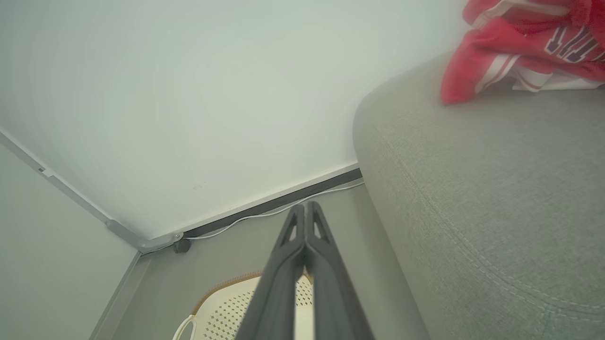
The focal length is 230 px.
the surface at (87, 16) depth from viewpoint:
0.523 meters
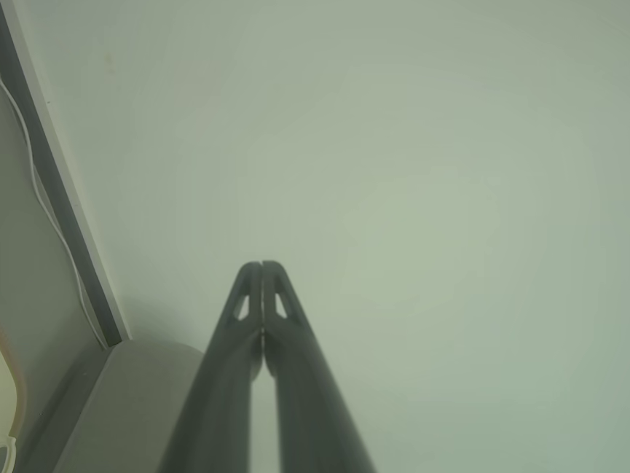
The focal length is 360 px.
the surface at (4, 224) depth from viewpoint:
0.582 meters
